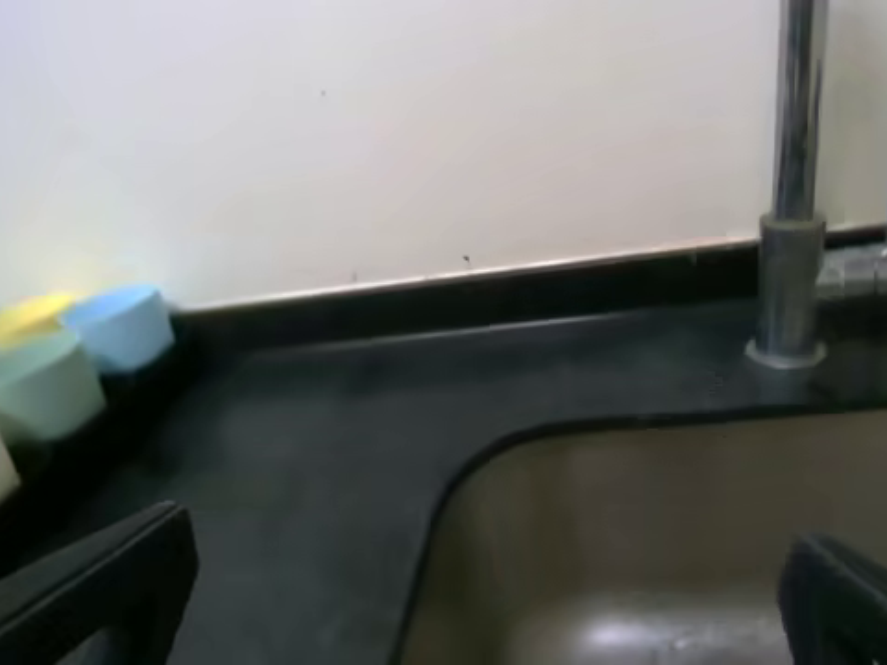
How big is the gap between the gripper tips and the faucet in cm? Just the number.
33

Along the approach vector, what's the offset from the TCP to the green cup near 36,385 in cm? Just the number.
26

Which side would I find the green cup near 36,385 on relative to my fingers, left or right?
left

